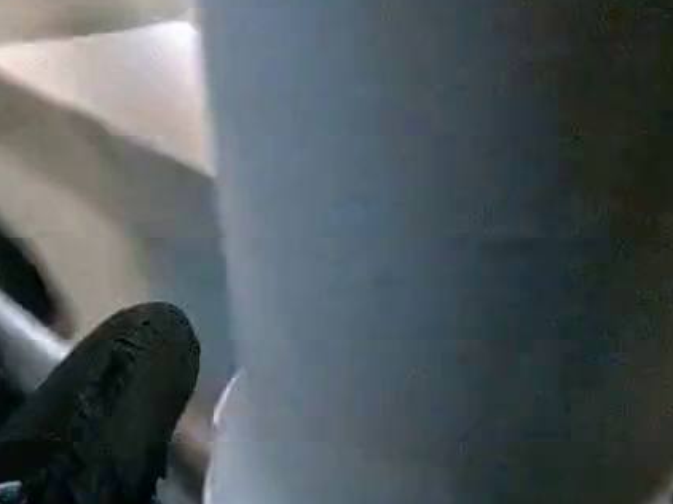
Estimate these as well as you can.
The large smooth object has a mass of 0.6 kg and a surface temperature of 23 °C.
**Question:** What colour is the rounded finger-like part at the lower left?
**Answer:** Black

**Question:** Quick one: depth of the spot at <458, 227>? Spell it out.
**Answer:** Four centimetres

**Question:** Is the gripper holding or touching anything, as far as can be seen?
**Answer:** Nothing that can be clearly seen

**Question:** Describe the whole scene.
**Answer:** A large, smooth surface very close to the camera fills most of the view and fades into shadow on the right. A dark, rounded finger-like part reaches in from the lower left. Behind it is a blurry, pale background with a bright patch near the top.

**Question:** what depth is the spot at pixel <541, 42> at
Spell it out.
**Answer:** Four centimetres

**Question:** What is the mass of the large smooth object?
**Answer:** 0.6 kg

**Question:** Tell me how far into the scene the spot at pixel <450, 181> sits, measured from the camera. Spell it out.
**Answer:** Four centimetres

